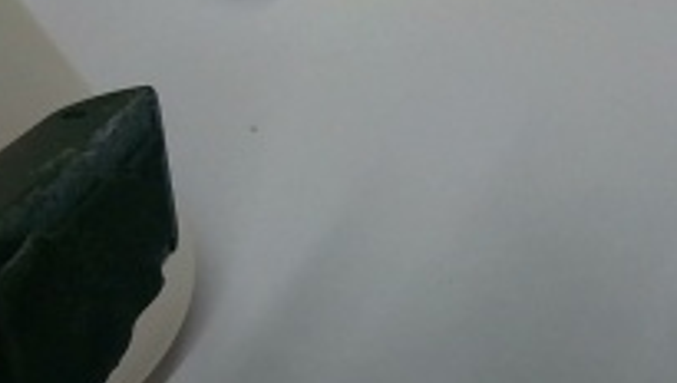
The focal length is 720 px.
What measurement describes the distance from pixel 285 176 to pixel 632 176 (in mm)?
88

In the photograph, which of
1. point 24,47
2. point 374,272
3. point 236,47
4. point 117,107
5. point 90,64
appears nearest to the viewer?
point 117,107

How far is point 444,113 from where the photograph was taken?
187 mm

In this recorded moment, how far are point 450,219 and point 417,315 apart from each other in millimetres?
25

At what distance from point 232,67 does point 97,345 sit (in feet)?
0.507

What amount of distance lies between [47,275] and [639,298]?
0.350 ft

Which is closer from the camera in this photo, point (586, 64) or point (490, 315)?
point (490, 315)

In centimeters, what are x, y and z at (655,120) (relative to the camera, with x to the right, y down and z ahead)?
(7.5, -1.7, 16.0)

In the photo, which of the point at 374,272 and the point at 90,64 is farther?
the point at 90,64

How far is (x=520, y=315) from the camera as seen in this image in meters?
0.144

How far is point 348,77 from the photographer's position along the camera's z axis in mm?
209

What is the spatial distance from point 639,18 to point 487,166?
0.203 ft

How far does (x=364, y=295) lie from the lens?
161 mm

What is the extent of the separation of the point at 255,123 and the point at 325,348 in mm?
78

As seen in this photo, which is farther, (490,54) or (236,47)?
(236,47)

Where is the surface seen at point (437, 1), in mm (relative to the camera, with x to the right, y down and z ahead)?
(31, -59, 217)

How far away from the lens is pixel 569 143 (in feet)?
0.544

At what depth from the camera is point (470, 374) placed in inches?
5.52

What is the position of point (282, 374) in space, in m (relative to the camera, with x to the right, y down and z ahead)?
(-0.011, 0.038, 0.156)

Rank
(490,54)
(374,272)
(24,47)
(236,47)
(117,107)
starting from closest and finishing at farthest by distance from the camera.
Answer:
(117,107)
(24,47)
(374,272)
(490,54)
(236,47)

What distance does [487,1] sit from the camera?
20.9 cm

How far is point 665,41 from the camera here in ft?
0.572

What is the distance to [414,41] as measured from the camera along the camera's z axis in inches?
8.22
